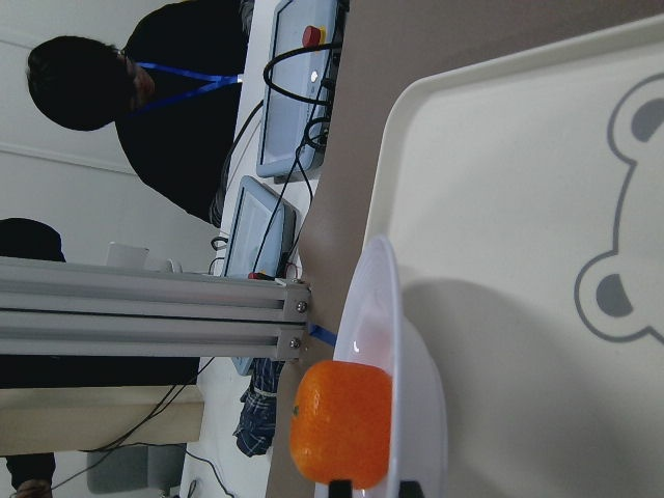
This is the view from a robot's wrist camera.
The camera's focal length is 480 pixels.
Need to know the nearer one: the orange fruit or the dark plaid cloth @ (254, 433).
I'd say the orange fruit.
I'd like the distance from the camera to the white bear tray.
9.3 inches, roughly.
